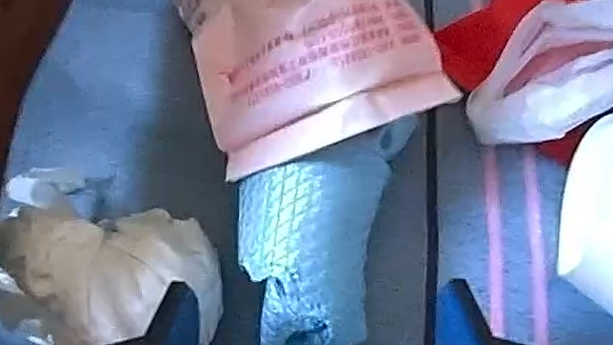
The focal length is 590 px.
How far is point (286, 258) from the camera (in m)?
0.136
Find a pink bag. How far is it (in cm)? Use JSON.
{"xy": [308, 40], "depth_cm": 14.4}
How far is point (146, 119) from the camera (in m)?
0.209
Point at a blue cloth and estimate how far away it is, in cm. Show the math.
Pixel: (303, 212)
Endpoints: (238, 251), (364, 282)
Size in pixels = √((364 − 238)² + (282 − 251)²) = 130 px
True size ≈ 3.3 cm
Distance = focal length × true size / size in pixels = 590 × 3.3 / 130 = 15.0 cm
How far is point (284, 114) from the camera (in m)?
0.149
